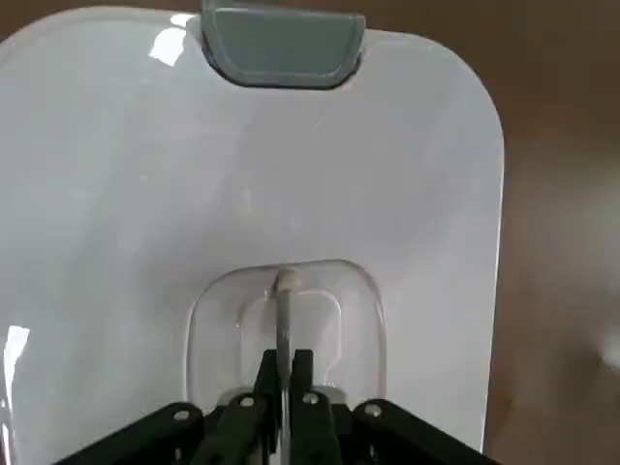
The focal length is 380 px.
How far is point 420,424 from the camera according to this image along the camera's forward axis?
0.095m

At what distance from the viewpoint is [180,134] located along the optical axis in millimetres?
153

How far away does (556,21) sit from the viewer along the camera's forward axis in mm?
368

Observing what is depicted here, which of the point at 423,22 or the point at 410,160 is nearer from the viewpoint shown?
the point at 410,160

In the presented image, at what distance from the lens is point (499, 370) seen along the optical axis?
0.426 meters

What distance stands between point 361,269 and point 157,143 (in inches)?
4.28

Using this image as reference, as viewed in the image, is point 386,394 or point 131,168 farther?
point 386,394

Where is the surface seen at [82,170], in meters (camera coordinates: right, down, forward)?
(-0.088, -0.024, 0.143)

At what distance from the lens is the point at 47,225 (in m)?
0.140

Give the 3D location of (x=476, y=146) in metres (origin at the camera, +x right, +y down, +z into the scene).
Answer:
(0.085, -0.045, 0.194)

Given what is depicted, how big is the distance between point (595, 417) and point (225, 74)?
2.012 ft

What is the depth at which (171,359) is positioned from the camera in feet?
0.546

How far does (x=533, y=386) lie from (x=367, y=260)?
393 millimetres

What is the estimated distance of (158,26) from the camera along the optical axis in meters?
0.144

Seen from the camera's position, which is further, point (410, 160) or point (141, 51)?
point (410, 160)

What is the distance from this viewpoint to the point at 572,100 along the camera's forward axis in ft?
1.285

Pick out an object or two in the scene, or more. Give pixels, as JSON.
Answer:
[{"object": "clear handle", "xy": [283, 295]}]

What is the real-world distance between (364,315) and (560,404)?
1.420 ft
